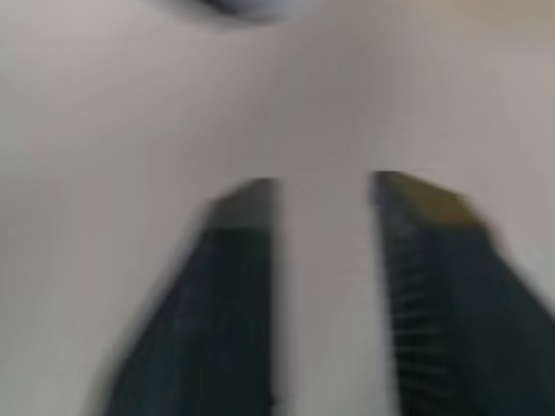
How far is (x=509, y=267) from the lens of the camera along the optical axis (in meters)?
0.075

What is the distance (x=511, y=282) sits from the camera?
7.3cm

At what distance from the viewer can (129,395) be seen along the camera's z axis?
2.60 inches

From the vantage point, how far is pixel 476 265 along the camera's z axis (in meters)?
0.074
